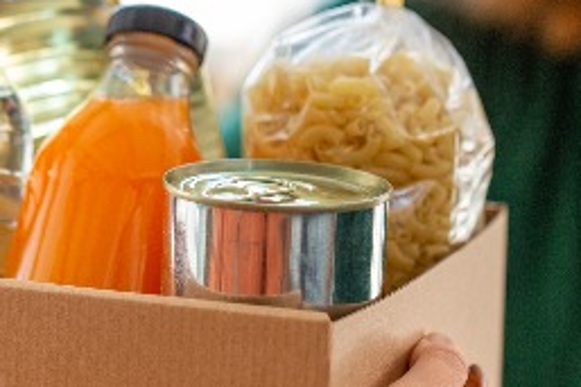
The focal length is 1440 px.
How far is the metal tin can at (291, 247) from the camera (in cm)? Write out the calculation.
Opposite edges: (168, 225), (386, 244)
True size: about 9.9 cm
Apparent size = sqrt((386 - 168)^2 + (244 - 225)^2) = 219 px
Depth = focal length * true size / apparent size = 1440 * 9.9 / 219 = 65.1 cm
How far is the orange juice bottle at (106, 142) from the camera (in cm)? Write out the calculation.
Opposite edges: (160, 6), (82, 286)
True size: about 14.6 cm
Apparent size = sqrt((160 - 82)^2 + (286 - 6)^2) = 291 px
Depth = focal length * true size / apparent size = 1440 * 14.6 / 291 = 72.2 cm
